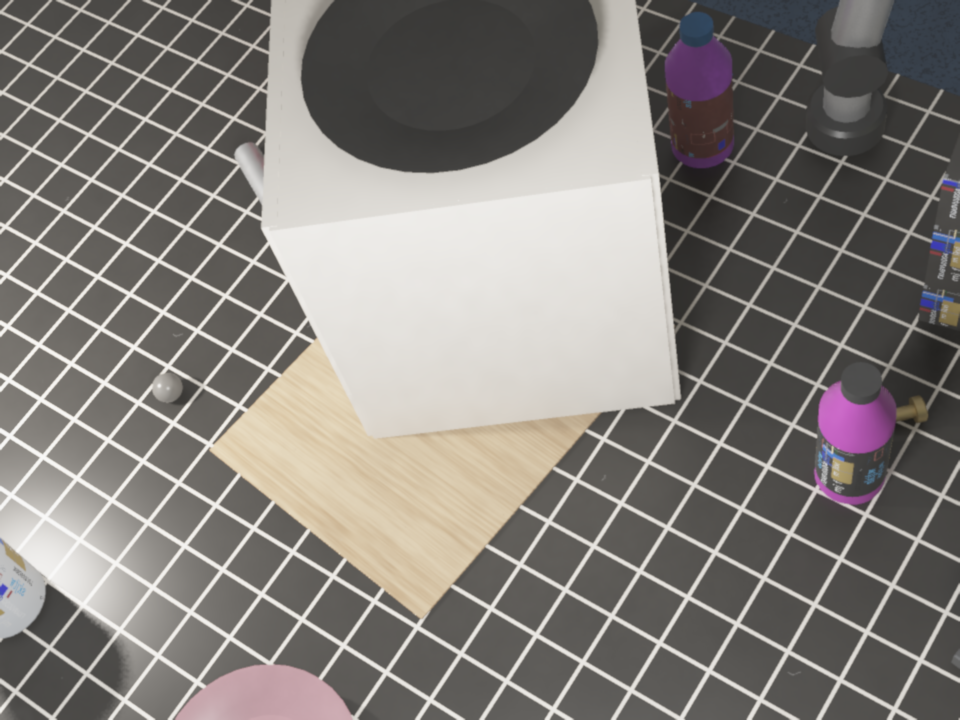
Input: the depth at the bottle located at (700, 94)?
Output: Depth: 1.311 m.
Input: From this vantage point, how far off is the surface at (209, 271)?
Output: Estimated at 1.443 m.
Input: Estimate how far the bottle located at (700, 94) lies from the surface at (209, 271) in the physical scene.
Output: I get 0.516 m.
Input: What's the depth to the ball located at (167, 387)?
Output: Depth: 1.349 m.
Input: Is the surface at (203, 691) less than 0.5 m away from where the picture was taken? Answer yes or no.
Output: No.
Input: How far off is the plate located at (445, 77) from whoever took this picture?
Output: Around 1.070 m.
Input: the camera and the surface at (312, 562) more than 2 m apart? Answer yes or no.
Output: No.
